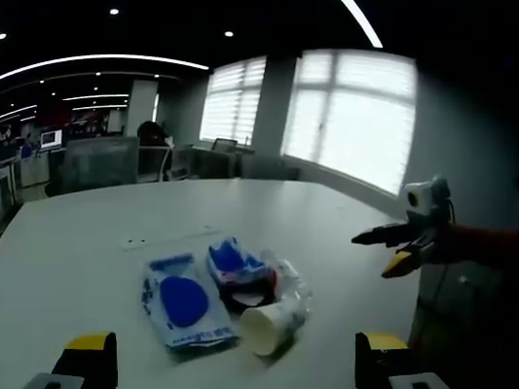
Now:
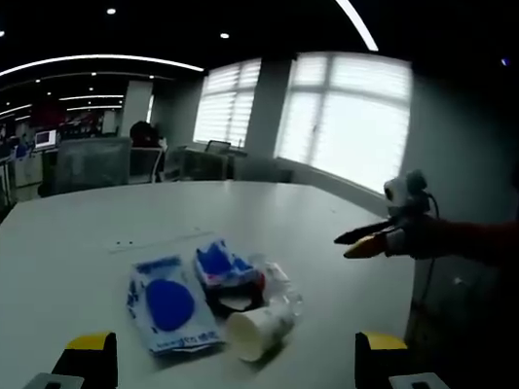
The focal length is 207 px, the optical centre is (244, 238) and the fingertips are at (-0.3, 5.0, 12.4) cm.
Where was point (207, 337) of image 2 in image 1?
[222, 332]
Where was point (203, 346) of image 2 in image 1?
[218, 341]
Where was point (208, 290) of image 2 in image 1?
[222, 286]
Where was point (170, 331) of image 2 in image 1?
[186, 326]
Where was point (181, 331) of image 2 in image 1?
[196, 326]
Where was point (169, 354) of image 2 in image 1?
[186, 349]
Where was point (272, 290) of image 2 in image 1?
[283, 286]
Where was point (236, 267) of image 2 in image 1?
[248, 265]
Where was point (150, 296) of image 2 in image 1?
[164, 292]
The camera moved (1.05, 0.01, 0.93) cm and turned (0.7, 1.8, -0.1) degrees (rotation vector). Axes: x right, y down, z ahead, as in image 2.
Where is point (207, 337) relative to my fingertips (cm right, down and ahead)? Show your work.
In image 1: (222, 332)
Lens distortion: small
Without the rotation = (222, 332) rotated by (-0.7, -1.8, 0.1) degrees = (215, 335)
Disparity in x = 215 - 207 = 8 px, too small to triangulate
Depth by eye ≈ 26.6 cm
Right of the camera ≈ -5.2 cm
Down from the camera ≈ 13.9 cm
From the fingertips = (right, down, depth) - fingertips = (-5.2, 13.9, 26.6) - (-0.3, 5.0, 12.4) = (-4.9, 8.9, 14.2) cm
If I closed now, would that point be between the fingertips? no
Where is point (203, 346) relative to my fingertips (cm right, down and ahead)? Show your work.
In image 1: (218, 341)
Lens distortion: too large to triangulate
Depth by eye ≈ 24.9 cm
Right of the camera ≈ -5.6 cm
Down from the camera ≈ 14.6 cm
From the fingertips = (right, down, depth) - fingertips = (-5.6, 14.6, 24.9) - (-0.3, 5.0, 12.4) = (-5.3, 9.6, 12.5) cm
If I closed now, would that point be between the fingertips? no
